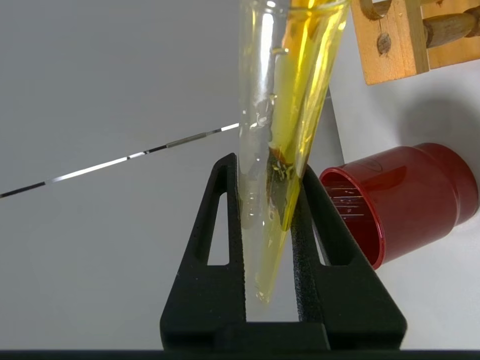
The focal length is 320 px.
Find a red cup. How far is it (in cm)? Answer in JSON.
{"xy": [402, 191], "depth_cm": 21.9}
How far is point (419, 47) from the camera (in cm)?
14.7
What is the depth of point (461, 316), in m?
0.29
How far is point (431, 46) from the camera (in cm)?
16.4
